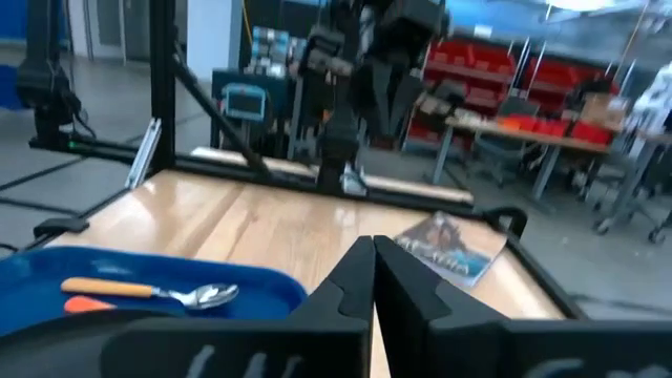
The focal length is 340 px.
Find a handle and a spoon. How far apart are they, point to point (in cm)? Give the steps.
Handle: pixel (78, 284), depth: about 37.2 cm
Spoon: pixel (215, 294), depth: about 38.4 cm
Gap across the image: about 14.9 cm
Depth gap = 38.4 - 37.2 = 1.2 cm
Total distance = sqrt(gap across the image^2 + depth gap^2) = sqrt(14.9^2 + 1.2^2) = 14.9 cm
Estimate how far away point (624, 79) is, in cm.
392.6
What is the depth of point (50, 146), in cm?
71.3
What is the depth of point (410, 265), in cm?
8.2
